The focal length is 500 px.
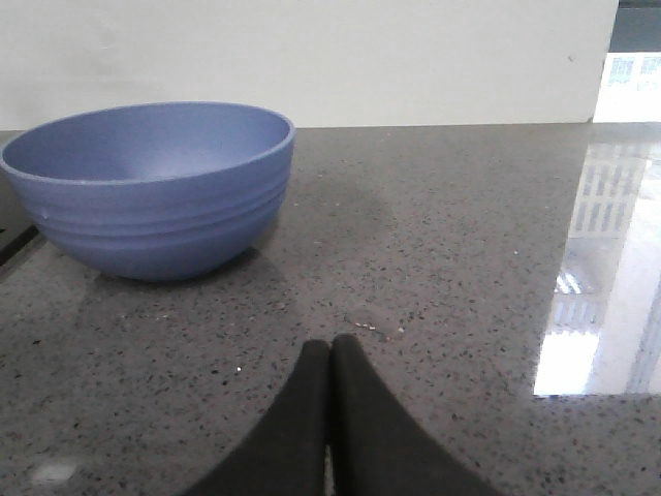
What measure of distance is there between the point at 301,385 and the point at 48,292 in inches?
9.17

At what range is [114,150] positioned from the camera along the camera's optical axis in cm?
32.0

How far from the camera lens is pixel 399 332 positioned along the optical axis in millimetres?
236

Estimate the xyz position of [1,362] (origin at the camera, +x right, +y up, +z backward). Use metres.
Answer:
(-0.145, -0.054, -0.222)

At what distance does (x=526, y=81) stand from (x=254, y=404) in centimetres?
48.6

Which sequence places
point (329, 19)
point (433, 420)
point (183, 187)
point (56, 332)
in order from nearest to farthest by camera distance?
point (433, 420), point (183, 187), point (56, 332), point (329, 19)

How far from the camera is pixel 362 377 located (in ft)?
0.30

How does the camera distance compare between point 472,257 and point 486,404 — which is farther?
point 472,257

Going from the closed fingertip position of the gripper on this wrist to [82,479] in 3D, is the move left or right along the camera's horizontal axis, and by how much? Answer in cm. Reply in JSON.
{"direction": "left", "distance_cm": 8.4}

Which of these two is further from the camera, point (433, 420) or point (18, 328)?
point (18, 328)

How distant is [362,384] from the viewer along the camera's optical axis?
0.09 m

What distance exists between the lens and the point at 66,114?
0.56m

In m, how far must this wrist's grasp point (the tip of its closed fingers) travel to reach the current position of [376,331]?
0.12

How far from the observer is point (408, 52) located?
1.750 feet

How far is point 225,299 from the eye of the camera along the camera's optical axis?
0.26 m

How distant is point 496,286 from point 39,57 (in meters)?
0.52

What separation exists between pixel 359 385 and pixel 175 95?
0.52 meters

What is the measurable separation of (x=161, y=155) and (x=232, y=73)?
0.24 meters

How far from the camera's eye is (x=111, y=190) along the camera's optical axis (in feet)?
0.68

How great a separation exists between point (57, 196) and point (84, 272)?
8.8cm

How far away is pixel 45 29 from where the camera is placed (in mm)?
516

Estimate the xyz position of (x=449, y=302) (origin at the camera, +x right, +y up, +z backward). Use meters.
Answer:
(0.059, -0.033, -0.258)

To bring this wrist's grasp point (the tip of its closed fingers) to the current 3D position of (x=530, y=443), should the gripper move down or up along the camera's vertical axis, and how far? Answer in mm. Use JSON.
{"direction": "down", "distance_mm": 41}

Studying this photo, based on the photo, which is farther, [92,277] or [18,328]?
[92,277]

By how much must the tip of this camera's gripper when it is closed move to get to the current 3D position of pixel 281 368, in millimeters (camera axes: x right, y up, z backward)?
(-23, -24, -98)

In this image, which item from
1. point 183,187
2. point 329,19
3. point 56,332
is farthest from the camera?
point 329,19

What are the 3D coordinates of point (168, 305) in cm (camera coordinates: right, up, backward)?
(-8.4, -3.5, -25.8)
